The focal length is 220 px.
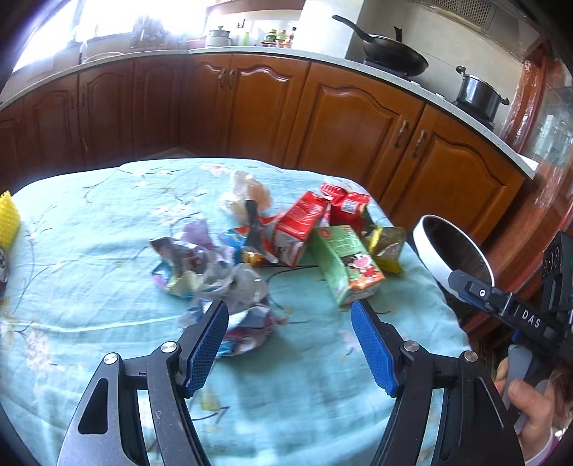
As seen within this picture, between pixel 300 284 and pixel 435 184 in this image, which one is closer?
pixel 300 284

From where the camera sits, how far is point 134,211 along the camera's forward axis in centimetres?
24.3

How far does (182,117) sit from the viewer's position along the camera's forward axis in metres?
1.188

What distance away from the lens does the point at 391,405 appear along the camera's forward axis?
14.3cm

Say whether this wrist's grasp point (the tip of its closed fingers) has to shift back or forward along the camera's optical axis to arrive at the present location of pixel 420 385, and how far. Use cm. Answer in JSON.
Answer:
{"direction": "back", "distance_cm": 7.9}

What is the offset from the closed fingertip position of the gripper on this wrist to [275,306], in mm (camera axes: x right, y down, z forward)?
(-12, 23, 71)

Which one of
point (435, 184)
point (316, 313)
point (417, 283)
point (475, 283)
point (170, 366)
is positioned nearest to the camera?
point (170, 366)

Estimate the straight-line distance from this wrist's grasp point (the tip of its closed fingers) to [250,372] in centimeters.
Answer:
7.6

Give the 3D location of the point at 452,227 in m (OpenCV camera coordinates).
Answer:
(0.358, -0.039, 0.388)

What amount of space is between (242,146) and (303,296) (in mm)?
1042

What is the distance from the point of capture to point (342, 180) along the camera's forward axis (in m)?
0.428

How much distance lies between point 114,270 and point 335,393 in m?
0.243

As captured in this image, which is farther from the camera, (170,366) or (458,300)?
(458,300)

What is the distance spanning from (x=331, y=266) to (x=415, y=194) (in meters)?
0.674

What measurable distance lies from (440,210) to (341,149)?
448mm

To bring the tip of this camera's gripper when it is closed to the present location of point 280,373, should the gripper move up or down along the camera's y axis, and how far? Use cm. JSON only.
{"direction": "down", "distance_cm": 6.9}

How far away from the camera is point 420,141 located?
0.598 meters

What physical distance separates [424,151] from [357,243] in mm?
624

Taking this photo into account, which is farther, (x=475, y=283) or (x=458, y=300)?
(x=458, y=300)

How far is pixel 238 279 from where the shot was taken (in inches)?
6.38

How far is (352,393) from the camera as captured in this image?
15.2 cm

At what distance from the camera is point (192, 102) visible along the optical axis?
1.075 m

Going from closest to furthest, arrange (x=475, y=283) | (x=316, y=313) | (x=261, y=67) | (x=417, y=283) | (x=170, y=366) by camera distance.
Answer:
(x=170, y=366) → (x=475, y=283) → (x=316, y=313) → (x=417, y=283) → (x=261, y=67)

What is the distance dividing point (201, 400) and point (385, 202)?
852 millimetres

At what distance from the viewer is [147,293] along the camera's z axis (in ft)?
0.575

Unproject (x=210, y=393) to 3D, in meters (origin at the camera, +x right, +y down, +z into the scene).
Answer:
(-0.059, 0.112, 0.132)

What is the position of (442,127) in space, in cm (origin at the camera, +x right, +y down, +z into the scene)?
(50.9, -39.1, 52.4)
